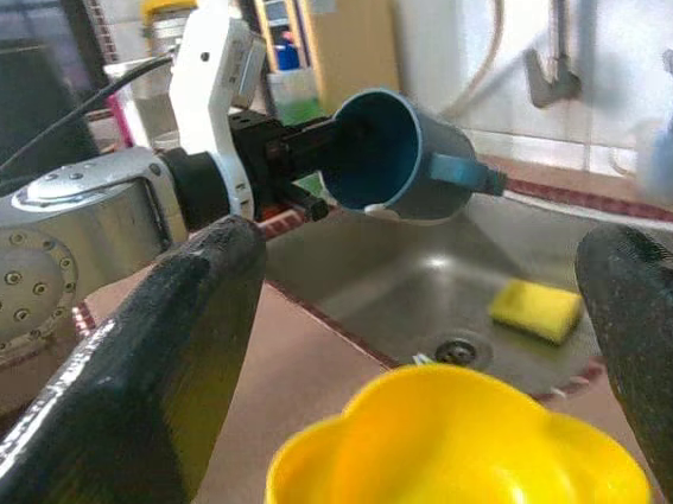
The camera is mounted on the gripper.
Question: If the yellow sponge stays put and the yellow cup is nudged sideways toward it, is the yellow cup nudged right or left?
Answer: Right

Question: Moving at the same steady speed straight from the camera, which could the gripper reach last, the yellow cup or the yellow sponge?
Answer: The yellow sponge

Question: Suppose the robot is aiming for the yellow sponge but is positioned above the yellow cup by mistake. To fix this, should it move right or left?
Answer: Right

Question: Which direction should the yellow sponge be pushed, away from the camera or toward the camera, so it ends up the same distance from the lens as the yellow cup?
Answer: Toward the camera

